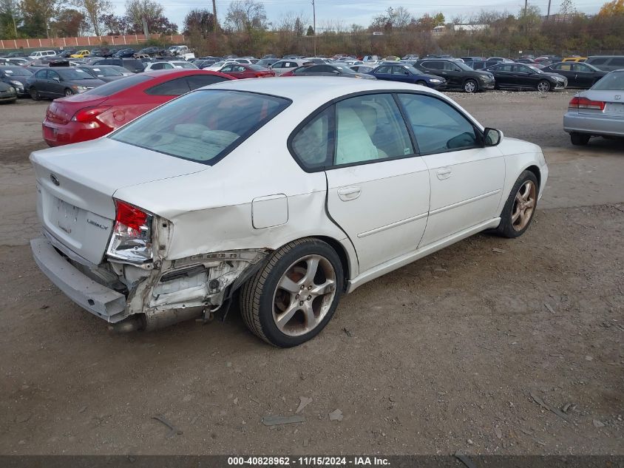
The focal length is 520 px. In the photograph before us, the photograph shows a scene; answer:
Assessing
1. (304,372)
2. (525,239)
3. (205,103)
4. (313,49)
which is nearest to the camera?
(304,372)

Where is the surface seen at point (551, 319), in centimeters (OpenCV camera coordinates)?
(172, 62, 372)

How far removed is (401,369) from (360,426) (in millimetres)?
577

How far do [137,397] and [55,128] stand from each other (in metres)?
5.79

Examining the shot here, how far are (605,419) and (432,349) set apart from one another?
1.02 meters

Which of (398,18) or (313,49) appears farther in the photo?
(398,18)

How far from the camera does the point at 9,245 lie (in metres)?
4.96

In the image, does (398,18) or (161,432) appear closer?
(161,432)

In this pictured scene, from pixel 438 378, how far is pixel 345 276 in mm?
926

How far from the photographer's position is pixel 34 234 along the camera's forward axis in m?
5.25

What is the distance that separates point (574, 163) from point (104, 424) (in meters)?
8.57

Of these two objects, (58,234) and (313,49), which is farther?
(313,49)

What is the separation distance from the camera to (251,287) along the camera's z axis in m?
3.05

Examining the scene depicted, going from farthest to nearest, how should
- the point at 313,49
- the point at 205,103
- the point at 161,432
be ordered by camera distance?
1. the point at 313,49
2. the point at 205,103
3. the point at 161,432

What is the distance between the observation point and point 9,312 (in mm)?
3734

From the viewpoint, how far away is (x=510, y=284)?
14.1 feet

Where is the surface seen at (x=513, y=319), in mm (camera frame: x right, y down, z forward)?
(1454, 614, 3727)

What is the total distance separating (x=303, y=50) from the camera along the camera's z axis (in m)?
62.5

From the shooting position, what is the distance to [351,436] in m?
2.60

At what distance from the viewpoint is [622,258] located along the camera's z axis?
4.81 m

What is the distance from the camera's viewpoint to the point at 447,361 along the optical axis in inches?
127

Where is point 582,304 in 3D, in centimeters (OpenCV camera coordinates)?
(206, 54, 393)

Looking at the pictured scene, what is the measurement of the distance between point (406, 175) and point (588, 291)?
6.08 ft
